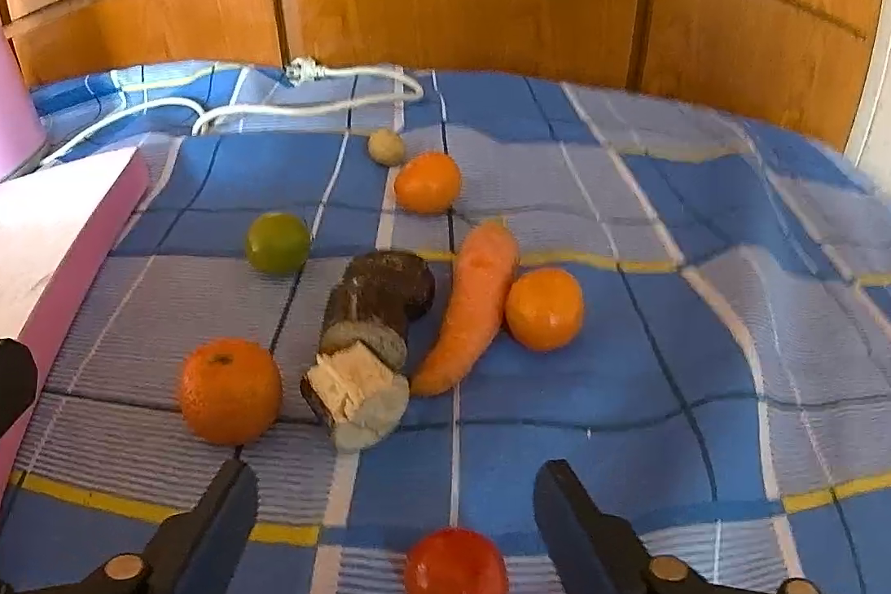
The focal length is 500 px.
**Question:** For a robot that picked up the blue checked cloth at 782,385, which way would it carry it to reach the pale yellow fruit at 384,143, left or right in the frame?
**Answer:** left

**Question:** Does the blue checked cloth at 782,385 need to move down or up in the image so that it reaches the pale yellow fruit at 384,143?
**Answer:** up

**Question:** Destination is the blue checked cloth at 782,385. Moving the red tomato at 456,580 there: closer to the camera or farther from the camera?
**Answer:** farther

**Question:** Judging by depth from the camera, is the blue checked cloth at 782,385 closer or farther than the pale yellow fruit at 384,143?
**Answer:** closer

